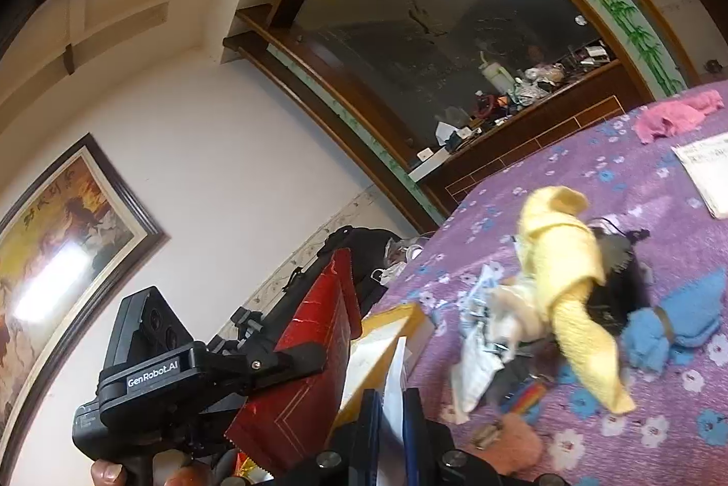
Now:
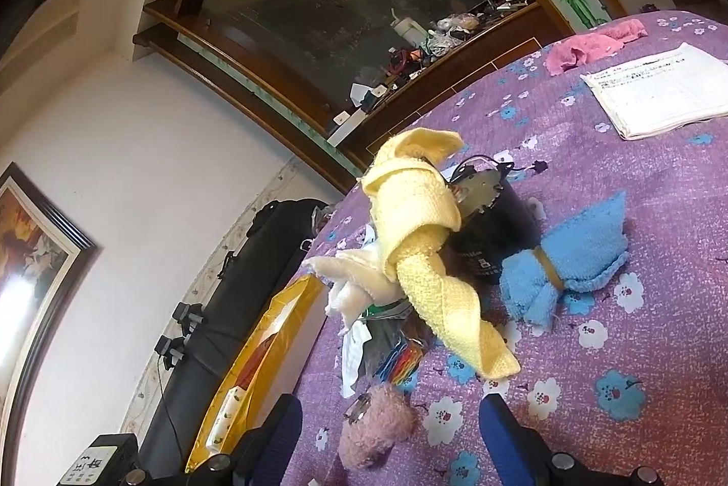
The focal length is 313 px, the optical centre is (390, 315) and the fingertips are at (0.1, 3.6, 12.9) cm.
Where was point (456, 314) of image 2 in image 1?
[598, 356]
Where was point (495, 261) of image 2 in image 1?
[616, 314]
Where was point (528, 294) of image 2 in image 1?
[648, 345]
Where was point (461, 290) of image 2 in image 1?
[603, 335]
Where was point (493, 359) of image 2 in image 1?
[617, 397]
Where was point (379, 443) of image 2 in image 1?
[515, 465]
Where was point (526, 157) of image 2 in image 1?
[631, 224]
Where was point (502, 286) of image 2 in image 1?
[627, 337]
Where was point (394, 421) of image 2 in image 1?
[531, 447]
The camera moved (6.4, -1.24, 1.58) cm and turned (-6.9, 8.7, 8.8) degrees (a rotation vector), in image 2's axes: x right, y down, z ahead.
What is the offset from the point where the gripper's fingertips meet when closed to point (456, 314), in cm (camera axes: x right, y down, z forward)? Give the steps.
In image 1: (598, 356)
Lens distortion: too large to triangulate
Depth by eye ≈ 14.9 cm
Right of the camera = (x − centre x) × depth / focal length = (456 − 390) × 14.9 / 313 = 3.1 cm
Down from the camera = (y − centre y) × depth / focal length = (314 − 315) × 14.9 / 313 = 0.0 cm
Offset = (right, down, depth) − fingertips = (3.1, 0.0, 14.9) − (0.1, 3.6, 12.9) = (3.0, -3.6, 2.0) cm
Would closing now pinch that exact spot? no
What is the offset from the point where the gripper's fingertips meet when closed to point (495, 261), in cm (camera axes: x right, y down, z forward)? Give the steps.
In image 1: (616, 314)
Lens distortion: too large to triangulate
Depth by eye ≈ 18.4 cm
Right of the camera ≈ 6.4 cm
Down from the camera ≈ -3.4 cm
Offset = (right, down, depth) − fingertips = (6.4, -3.4, 18.4) − (0.1, 3.6, 12.9) = (6.3, -7.0, 5.5) cm
Would closing now pinch that exact spot? no
